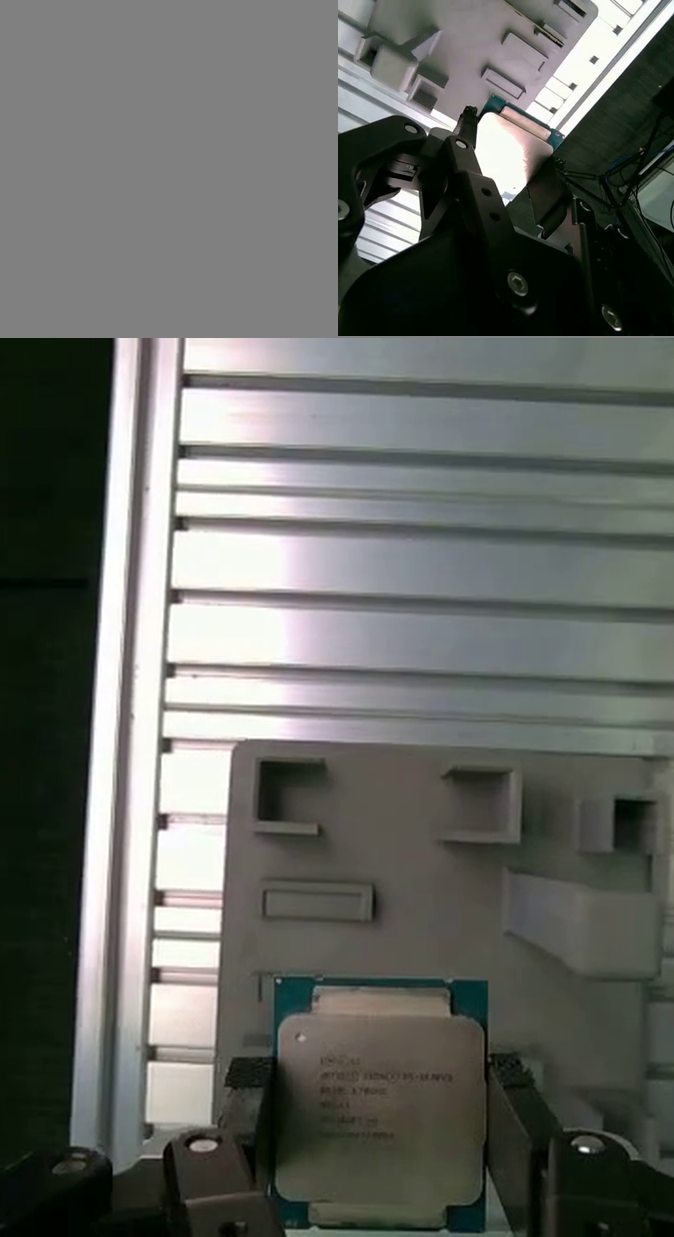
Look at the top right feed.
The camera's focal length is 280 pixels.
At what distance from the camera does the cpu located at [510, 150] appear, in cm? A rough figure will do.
about 14 centimetres
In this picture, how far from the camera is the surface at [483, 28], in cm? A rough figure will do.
about 32 centimetres
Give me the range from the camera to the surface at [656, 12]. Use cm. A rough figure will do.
about 32 centimetres
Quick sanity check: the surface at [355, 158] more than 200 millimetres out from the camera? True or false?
false
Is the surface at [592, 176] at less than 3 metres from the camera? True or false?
true
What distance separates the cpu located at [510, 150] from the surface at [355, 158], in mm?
about 82 millimetres
